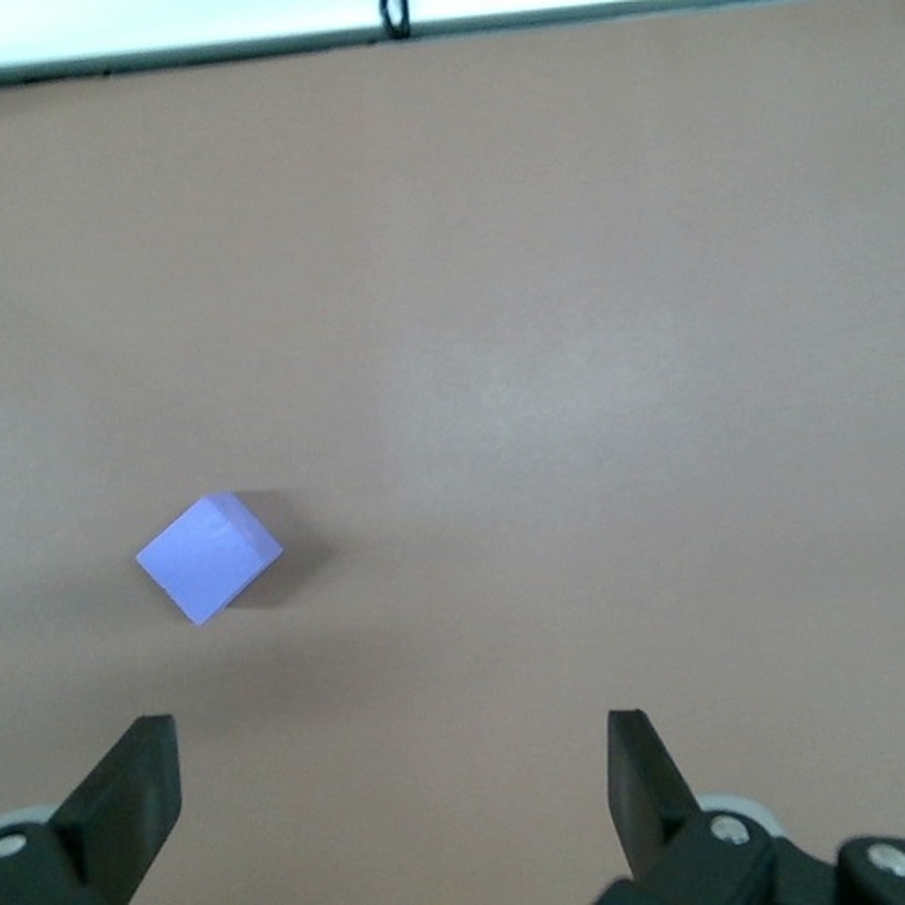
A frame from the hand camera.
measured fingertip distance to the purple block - 32 centimeters.
